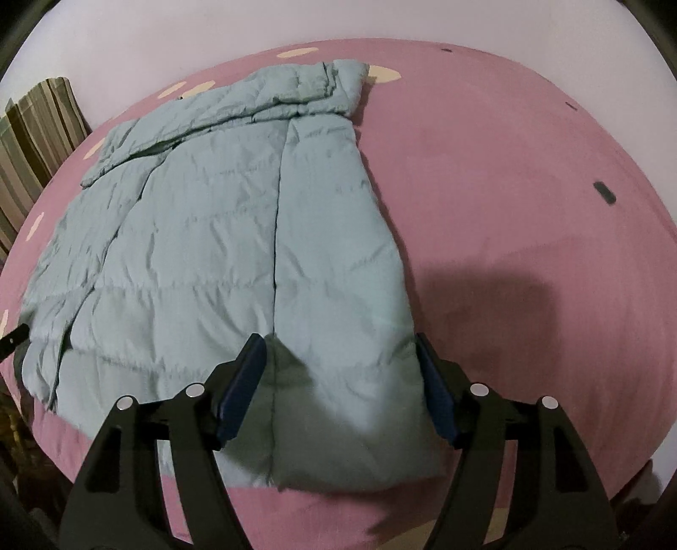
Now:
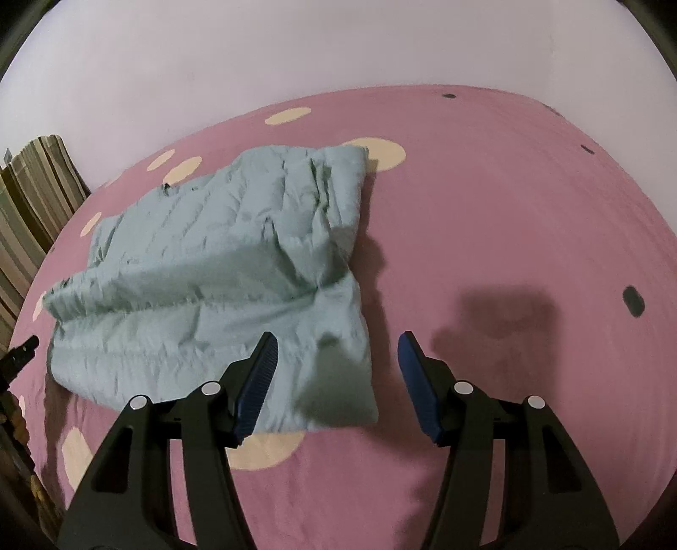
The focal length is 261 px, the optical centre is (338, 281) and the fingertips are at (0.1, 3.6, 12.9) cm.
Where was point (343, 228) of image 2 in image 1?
[347, 97]
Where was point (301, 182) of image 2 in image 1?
[314, 74]
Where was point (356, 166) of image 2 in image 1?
[359, 70]
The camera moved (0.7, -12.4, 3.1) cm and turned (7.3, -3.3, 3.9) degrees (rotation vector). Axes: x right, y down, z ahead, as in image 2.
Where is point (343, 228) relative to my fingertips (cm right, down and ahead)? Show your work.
Same point in image 1: (347, 97)
Lens distortion: too large to triangulate
Estimated depth ~ 22.2 cm
Right of the camera = (x - centre x) * depth / focal length = (343 - 338) * 22.2 / 261 = 0.4 cm
Down from the camera = (y - centre y) * depth / focal length = (228 - 281) * 22.2 / 261 = -4.5 cm
From the fingertips = (right, down, depth) - fingertips = (0.4, -4.5, 22.2) - (0.1, 3.6, 12.9) = (0.3, -8.1, 9.3) cm
Would closing now pinch that exact spot? no
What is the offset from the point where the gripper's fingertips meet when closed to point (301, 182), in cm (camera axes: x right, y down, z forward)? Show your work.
Same point in image 1: (314, 74)
Lens distortion: too large to triangulate
Estimated depth ~ 26.9 cm
Right of the camera ~ -4.0 cm
Down from the camera ~ -10.8 cm
From the fingertips = (right, down, depth) - fingertips = (-4.0, -10.8, 26.9) - (0.1, 3.6, 12.9) = (-4.1, -14.4, 14.0) cm
Would closing now pinch that exact spot? no
